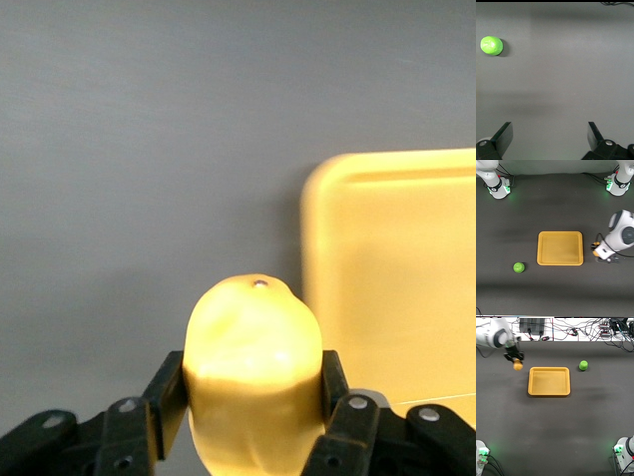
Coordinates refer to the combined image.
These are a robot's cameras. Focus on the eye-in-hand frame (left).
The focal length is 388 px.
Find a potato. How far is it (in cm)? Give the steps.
Pixel: (252, 372)
Edge pixels: (184, 377), (321, 374)
Size in the image = √((321 - 184)² + (377 - 374)²) = 137 px
Physical size ≈ 5.0 cm
Depth = focal length · physical size / size in the image = 388 · 5.0 / 137 = 14.2 cm
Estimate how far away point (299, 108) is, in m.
0.294
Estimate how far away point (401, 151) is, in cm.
31.2
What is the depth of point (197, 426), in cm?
14.2
